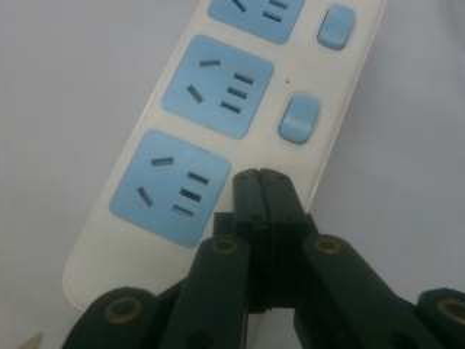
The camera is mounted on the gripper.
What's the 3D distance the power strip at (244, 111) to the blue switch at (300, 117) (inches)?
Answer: Estimated: 0.8 inches.
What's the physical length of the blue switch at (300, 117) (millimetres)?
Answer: I'd say 18 millimetres.
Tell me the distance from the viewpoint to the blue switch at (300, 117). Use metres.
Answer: It's about 0.111 metres away.
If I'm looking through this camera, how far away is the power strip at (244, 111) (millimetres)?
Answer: The camera is 115 millimetres from the power strip at (244, 111).
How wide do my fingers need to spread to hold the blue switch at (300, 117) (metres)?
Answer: 0.011 metres
